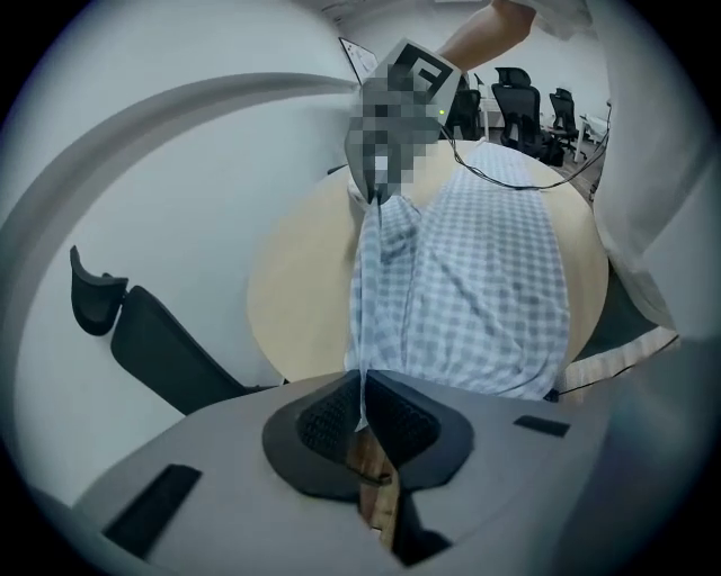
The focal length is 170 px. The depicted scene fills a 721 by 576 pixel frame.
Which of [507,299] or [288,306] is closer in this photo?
[507,299]

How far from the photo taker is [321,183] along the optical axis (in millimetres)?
705

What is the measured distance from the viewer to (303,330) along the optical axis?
10.99 inches

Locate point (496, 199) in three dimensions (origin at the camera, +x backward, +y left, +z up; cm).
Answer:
(-27.5, -27.3, 17.8)

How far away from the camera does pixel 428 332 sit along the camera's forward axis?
0.668 feet

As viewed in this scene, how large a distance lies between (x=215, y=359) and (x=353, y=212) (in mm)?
823

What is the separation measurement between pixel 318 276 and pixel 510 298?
32.7 centimetres

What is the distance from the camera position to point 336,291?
0.30 meters

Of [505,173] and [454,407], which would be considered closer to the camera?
[454,407]

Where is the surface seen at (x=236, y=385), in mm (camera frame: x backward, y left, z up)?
(-320, 303, -238)

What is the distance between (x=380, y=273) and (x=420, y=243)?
0.09 m

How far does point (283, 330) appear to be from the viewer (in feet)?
0.97

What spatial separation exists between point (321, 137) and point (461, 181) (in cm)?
168.0

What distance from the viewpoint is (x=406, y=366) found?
191 millimetres

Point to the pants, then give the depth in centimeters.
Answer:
(483, 270), 21.7 centimeters

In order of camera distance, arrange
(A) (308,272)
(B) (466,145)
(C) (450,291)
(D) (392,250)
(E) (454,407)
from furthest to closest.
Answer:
(B) (466,145)
(A) (308,272)
(D) (392,250)
(C) (450,291)
(E) (454,407)

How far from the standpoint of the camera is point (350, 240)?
36.7cm

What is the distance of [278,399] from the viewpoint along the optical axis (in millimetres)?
62
